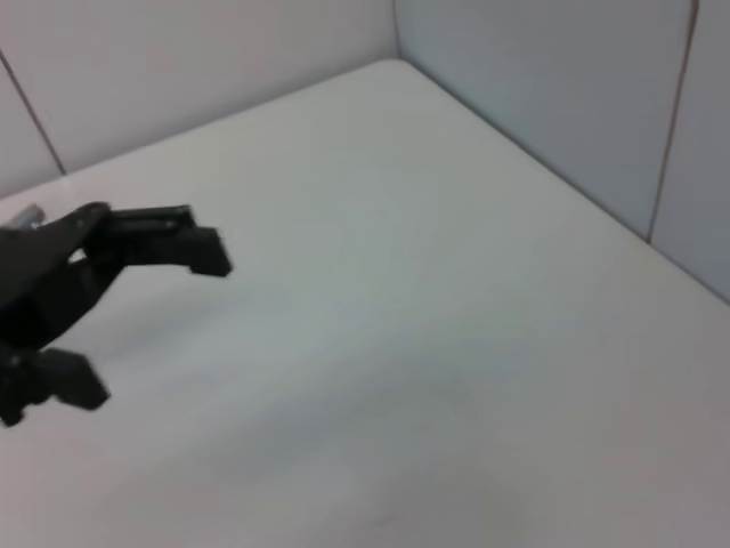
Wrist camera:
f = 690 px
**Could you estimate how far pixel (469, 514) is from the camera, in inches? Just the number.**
15

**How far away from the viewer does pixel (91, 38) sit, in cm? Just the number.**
64

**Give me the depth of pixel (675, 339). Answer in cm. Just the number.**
46

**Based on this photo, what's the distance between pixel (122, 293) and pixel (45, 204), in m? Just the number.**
0.17

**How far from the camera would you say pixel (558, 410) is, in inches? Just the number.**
17

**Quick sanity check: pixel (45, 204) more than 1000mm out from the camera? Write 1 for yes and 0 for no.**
0

